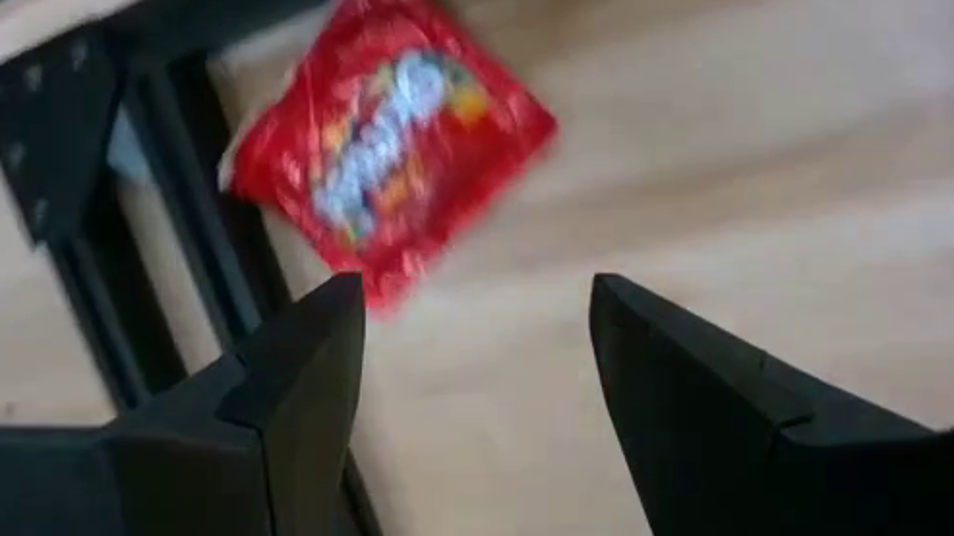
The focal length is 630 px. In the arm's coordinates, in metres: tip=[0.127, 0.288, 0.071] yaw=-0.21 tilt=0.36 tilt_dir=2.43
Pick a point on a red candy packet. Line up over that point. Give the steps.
Red candy packet: pixel (405, 126)
Going straight down, the gripper lands at: (546, 218)
Error right in the image ≈ -0.037 m
Error up in the image ≈ 0.027 m
Image right, in the arm's axes = (cos(yaw), sin(yaw)) = (cos(-0.21), sin(-0.21)) = (0.978, -0.208)
Image up, in the arm's axes = (-sin(yaw), cos(yaw)) = (0.208, 0.978)
Move = error right × image right + error up × image up = -0.037 × (0.978, -0.208) + 0.027 × (0.208, 0.978) = (-0.031, 0.034) m
Target = tip + move = (0.127, 0.288) + (-0.031, 0.034) = (0.096, 0.322) m
Distance to move = √((-0.031)² + 0.034²) = 0.046 m
Lined up to begin with (within 0.02 m)? 0.046 ≥ 0.02, so no
